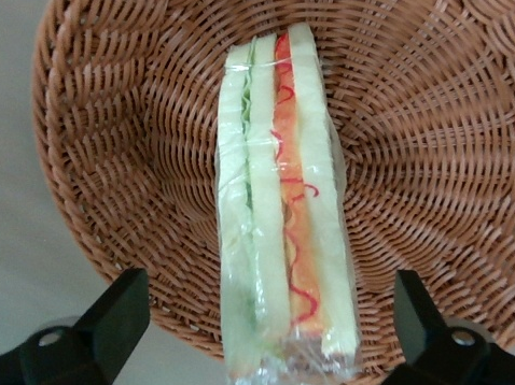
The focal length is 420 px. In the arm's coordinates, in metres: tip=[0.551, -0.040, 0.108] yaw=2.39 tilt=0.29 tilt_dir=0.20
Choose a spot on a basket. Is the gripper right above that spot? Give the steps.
Basket: pixel (475, 94)
Going straight down, the gripper lands at: (274, 275)
Error right in the image ≈ 0.087 m
Error up in the image ≈ 0.049 m
Image right, in the arm's axes = (cos(yaw), sin(yaw)) = (cos(2.39), sin(2.39)) = (-0.731, 0.683)
Image up, in the arm's axes = (-sin(yaw), cos(yaw)) = (-0.683, -0.731)
Move = error right × image right + error up × image up = 0.087 × (-0.731, 0.683) + 0.049 × (-0.683, -0.731) = (-0.097, 0.024) m
Target = tip + move = (0.551, -0.040) + (-0.097, 0.024) = (0.454, -0.016) m
Length of the move = √((-0.097)² + 0.024²) = 0.100 m
Lined up (within 0.02 m)? 0.100 ≥ 0.02, so no
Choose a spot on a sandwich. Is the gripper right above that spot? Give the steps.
Sandwich: pixel (282, 223)
Going straight down, the gripper lands at: (274, 275)
Error right in the image ≈ 0.003 m
Error up in the image ≈ 0.020 m
Image right, in the arm's axes = (cos(yaw), sin(yaw)) = (cos(2.39), sin(2.39)) = (-0.731, 0.683)
Image up, in the arm's axes = (-sin(yaw), cos(yaw)) = (-0.683, -0.731)
Move = error right × image right + error up × image up = 0.003 × (-0.731, 0.683) + 0.020 × (-0.683, -0.731) = (-0.016, -0.013) m
Target = tip + move = (0.551, -0.040) + (-0.016, -0.013) = (0.535, -0.053) m
Length of the move = √((-0.016)² + (-0.013)²) = 0.021 m
Lined up (within 0.02 m)? 0.021 ≥ 0.02, so no
